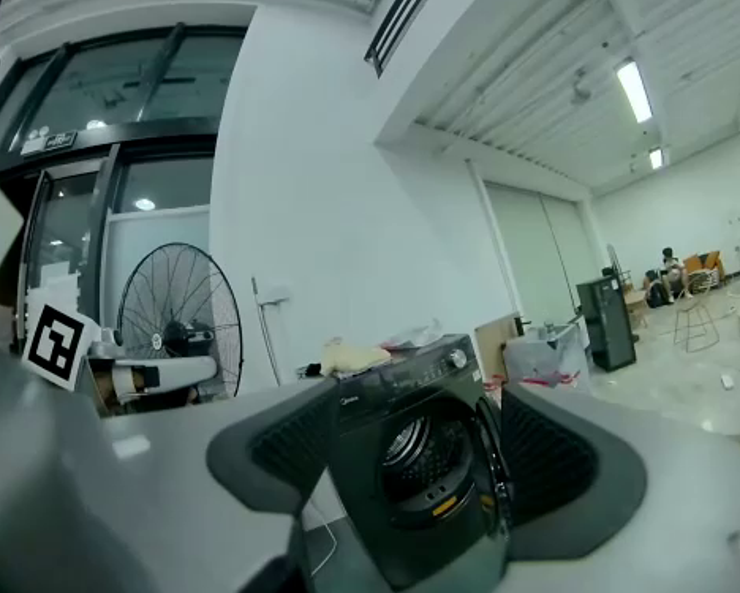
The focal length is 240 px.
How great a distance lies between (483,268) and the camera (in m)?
1.970

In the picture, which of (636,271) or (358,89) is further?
(636,271)

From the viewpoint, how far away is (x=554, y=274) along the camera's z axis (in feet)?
8.997

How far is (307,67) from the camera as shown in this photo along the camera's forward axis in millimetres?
1642

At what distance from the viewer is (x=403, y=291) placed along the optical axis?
1.635 m

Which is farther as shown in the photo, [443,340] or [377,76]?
[377,76]

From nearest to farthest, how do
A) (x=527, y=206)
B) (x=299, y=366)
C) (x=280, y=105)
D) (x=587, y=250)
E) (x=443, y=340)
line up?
(x=443, y=340)
(x=299, y=366)
(x=280, y=105)
(x=527, y=206)
(x=587, y=250)

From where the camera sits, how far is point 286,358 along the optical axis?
4.310ft

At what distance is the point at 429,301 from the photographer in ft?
5.564

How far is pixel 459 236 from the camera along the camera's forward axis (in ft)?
6.326

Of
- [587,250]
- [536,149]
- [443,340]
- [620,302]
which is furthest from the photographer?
[587,250]

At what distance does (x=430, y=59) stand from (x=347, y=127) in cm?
88.3

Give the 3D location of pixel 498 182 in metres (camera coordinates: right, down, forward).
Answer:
(1.632, -1.467, 2.569)

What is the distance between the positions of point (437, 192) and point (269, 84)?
1710mm

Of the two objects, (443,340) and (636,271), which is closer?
(443,340)

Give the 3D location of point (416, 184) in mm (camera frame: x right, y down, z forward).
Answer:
(372, -946, 1847)

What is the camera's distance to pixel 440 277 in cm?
177.1

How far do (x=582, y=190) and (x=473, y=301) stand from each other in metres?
4.400

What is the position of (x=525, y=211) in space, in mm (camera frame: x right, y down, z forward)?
(2154, -1179, 2747)

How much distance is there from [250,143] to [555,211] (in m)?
4.385

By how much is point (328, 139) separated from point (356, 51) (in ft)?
5.060

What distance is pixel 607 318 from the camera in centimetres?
180.2

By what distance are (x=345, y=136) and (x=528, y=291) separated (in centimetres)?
255.7
